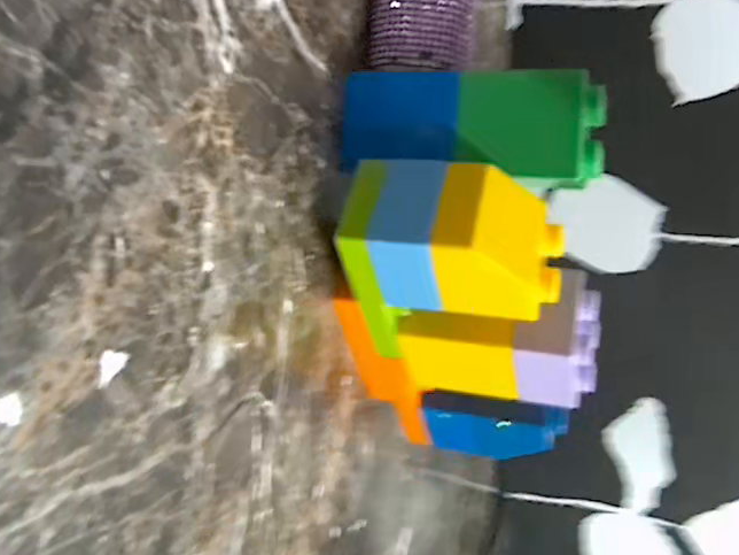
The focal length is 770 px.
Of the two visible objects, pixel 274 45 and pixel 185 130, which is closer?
pixel 185 130

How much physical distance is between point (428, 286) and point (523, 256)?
3.0 cm

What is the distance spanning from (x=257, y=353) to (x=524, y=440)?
0.442 feet

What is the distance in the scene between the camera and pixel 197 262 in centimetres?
17.8

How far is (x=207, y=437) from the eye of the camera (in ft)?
0.625

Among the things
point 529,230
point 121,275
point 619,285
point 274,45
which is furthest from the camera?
point 619,285

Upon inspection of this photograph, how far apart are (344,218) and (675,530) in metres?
0.548

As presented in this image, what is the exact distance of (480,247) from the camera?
0.738 feet

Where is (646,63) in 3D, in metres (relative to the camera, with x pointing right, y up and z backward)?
(0.213, 0.159, -0.613)

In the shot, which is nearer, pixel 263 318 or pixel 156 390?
pixel 156 390

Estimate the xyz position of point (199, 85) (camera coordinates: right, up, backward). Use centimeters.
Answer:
(-4.0, 4.2, -17.1)

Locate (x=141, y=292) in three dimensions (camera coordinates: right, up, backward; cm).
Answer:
(-4.8, -0.2, -15.8)

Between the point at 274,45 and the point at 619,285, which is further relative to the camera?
the point at 619,285

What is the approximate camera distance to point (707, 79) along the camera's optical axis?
0.603m

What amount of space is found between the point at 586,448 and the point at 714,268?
175mm

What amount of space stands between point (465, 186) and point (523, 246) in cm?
2.4

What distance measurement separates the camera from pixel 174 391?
17.4cm

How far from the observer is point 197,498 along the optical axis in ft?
0.619

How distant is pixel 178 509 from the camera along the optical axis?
0.592 feet

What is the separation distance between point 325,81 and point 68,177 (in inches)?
4.91

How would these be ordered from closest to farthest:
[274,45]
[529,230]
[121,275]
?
[121,275] → [274,45] → [529,230]

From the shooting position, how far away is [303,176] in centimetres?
23.2

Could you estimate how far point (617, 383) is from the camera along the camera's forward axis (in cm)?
66.8
